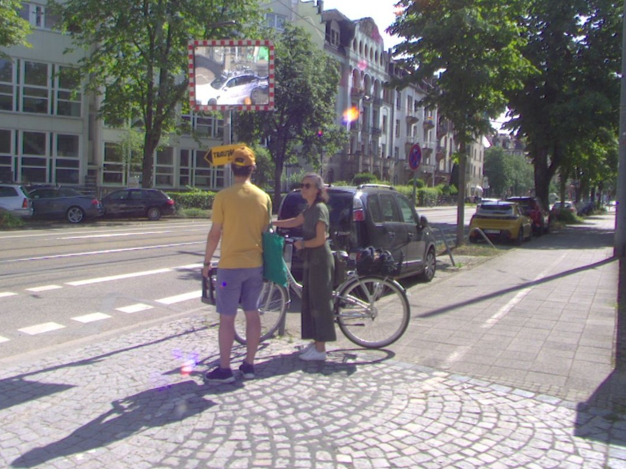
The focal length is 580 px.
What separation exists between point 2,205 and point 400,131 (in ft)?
210

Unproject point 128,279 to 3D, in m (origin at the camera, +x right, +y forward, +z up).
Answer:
(-3.05, 9.31, -0.72)

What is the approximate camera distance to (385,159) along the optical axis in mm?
67261

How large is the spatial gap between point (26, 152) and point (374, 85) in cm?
4323

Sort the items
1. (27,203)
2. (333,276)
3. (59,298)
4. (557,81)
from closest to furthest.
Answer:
(333,276)
(59,298)
(27,203)
(557,81)

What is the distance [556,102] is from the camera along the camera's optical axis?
2589cm

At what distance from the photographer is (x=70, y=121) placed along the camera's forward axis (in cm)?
3145

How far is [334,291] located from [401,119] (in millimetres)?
74810

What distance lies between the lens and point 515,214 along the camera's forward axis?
20391 mm

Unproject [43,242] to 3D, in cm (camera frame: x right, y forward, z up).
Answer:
(-674, 1392, -19)

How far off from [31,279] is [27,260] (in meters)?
2.51

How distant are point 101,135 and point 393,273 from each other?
1365 inches

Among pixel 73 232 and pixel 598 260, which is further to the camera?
pixel 73 232

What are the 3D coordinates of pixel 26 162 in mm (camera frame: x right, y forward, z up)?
(-15783, 30356, 3809)

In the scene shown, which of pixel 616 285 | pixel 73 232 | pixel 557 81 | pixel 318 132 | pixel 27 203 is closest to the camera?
pixel 616 285

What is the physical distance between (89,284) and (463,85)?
1072 centimetres

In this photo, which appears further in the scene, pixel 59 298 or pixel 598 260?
pixel 598 260

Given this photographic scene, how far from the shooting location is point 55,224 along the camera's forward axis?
67.5 feet

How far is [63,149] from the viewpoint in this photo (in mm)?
35511

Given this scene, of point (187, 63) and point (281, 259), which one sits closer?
point (281, 259)

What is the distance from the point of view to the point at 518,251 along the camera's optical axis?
674 inches

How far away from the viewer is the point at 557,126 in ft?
89.4

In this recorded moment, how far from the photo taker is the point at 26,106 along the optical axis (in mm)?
31978
